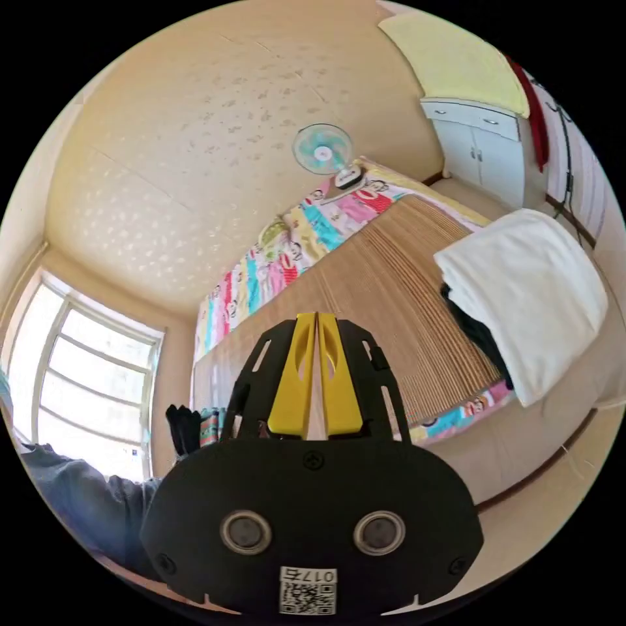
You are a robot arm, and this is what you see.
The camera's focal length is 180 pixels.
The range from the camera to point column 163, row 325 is 1812 mm.
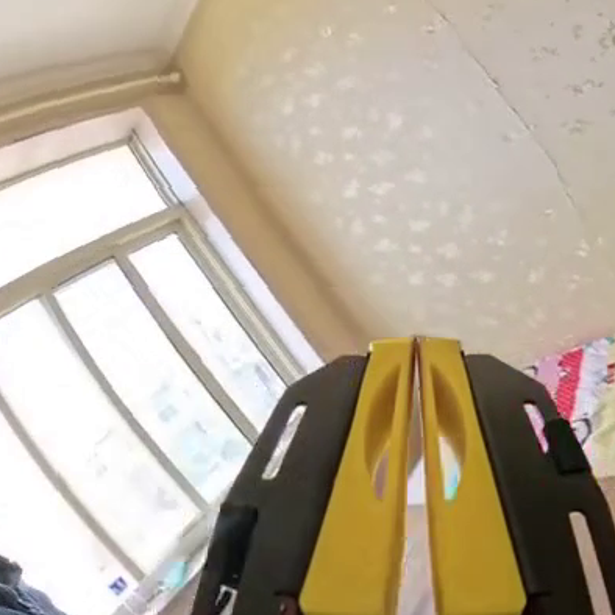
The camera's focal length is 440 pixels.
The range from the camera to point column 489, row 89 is 1414 mm.
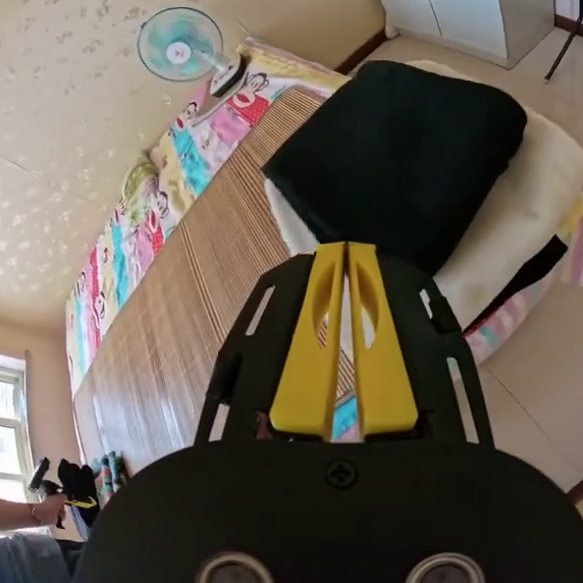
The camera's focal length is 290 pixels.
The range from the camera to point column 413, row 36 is 1239 mm.
